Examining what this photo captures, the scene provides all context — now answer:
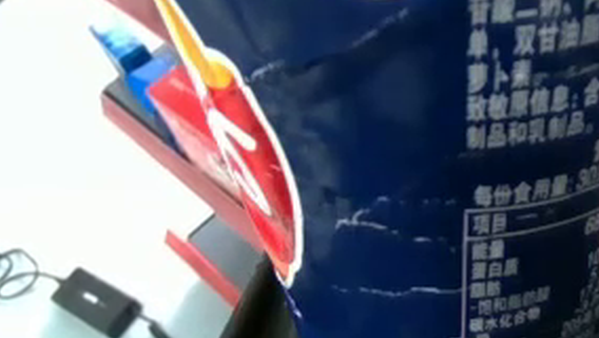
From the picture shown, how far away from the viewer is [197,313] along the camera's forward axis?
1.388 meters

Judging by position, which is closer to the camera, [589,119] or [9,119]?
[589,119]

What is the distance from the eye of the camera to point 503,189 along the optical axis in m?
0.060

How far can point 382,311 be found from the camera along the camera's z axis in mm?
74

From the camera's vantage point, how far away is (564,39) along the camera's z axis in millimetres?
51

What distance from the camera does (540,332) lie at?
0.074 meters

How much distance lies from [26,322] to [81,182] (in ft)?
1.170

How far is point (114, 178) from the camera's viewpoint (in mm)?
1688

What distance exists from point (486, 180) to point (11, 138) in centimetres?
199.0

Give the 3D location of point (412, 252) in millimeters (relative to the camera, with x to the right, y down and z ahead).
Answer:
(11, 8, 67)

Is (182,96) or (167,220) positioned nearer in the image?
(182,96)

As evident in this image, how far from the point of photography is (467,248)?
0.065 meters

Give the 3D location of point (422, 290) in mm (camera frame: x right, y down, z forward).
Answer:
(13, 13, 70)

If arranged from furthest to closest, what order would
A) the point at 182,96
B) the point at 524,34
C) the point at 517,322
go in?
the point at 182,96 > the point at 517,322 > the point at 524,34

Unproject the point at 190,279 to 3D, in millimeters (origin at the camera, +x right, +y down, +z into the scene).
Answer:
(-222, 230, 1440)

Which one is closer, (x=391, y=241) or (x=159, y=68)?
(x=391, y=241)

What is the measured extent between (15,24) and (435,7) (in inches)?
91.77

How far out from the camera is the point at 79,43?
204.9 cm

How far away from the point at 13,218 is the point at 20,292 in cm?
21.8

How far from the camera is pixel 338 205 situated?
0.066 metres

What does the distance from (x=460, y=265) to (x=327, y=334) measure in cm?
2.3

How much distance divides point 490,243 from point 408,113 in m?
0.017

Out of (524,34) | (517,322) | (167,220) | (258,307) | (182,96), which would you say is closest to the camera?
(524,34)
